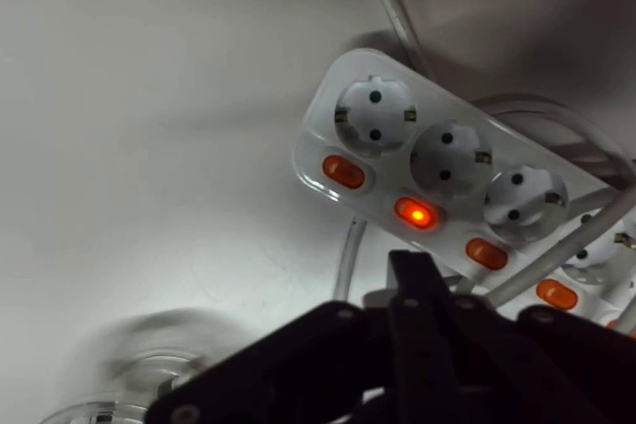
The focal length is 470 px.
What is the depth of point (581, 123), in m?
0.27
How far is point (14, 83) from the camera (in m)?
0.28
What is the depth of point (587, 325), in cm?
11.8
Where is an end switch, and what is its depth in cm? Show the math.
Position in the image: (343, 171)
Endpoints: (323, 159), (363, 183)
Apparent span = sqrt((363 - 323)**2 + (183 - 159)**2) = 47 px
Physical span ~ 2.4 cm
Distance from the camera = focal length * physical span / apparent span = 470 * 2.4 / 47 = 24.0 cm
